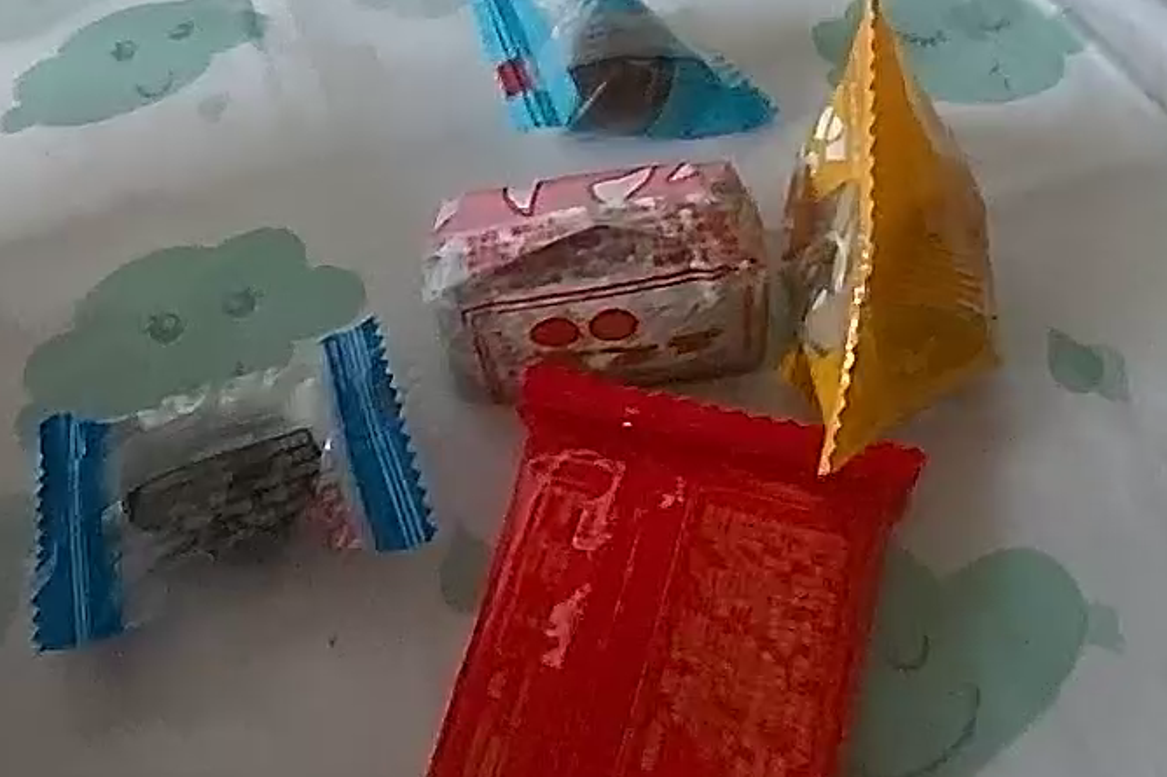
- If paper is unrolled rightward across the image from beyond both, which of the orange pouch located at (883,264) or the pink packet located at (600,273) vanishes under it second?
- The orange pouch.
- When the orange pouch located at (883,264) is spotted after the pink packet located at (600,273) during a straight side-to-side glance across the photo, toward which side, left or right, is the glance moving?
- Right.
